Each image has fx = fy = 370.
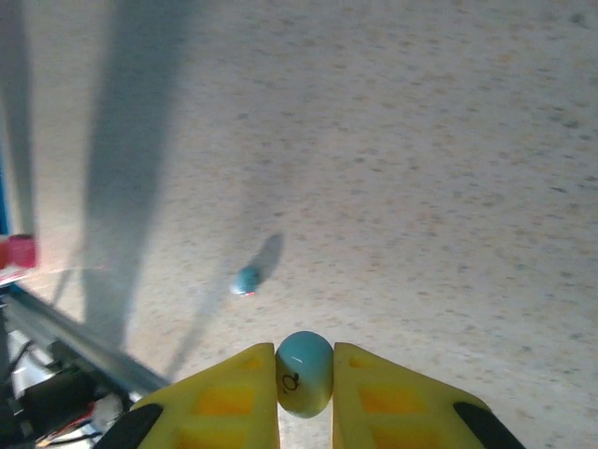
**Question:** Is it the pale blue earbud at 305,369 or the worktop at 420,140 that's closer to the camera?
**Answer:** The pale blue earbud.

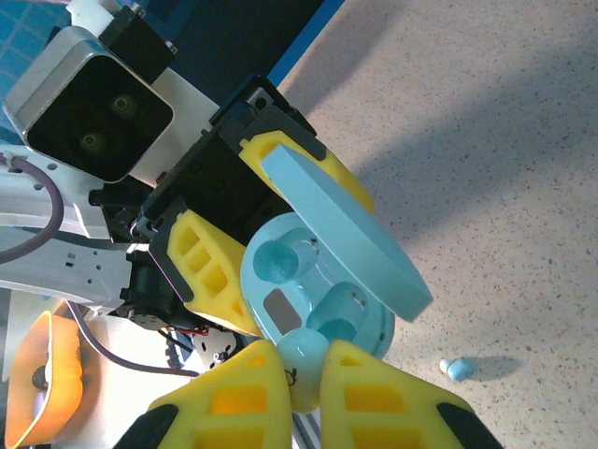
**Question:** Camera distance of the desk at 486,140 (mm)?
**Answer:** 378 millimetres.

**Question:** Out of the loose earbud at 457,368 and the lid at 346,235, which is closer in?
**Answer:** The lid.

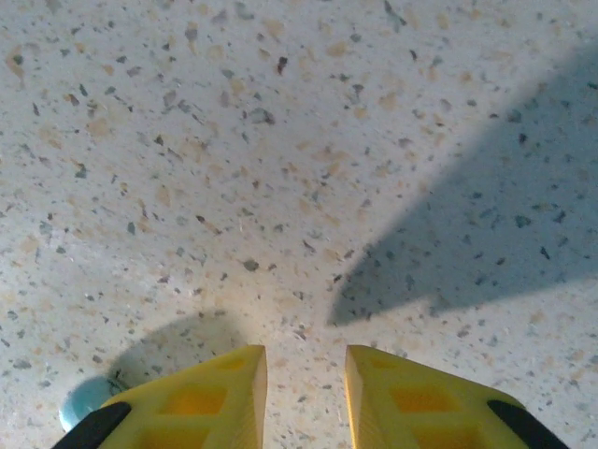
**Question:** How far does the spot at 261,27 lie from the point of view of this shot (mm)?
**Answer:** 78 millimetres.

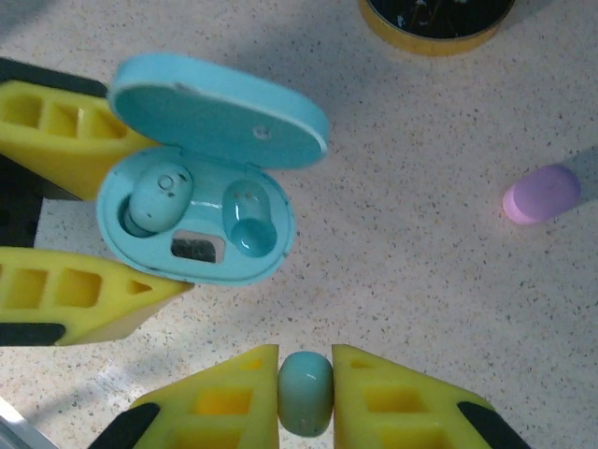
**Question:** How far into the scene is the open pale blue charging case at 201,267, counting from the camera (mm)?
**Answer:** 109 millimetres.

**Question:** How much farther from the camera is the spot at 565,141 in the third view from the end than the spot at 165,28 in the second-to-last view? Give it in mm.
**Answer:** 252 millimetres.

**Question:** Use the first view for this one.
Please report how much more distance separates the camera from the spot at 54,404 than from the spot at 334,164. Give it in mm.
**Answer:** 190 millimetres.

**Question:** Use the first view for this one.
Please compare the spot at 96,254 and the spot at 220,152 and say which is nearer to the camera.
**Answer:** The spot at 220,152.

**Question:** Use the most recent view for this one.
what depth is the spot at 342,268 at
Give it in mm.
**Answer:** 318 millimetres.

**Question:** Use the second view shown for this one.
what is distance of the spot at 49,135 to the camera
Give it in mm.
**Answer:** 120 millimetres.

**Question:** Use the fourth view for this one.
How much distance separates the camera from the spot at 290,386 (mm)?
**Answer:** 82 millimetres.

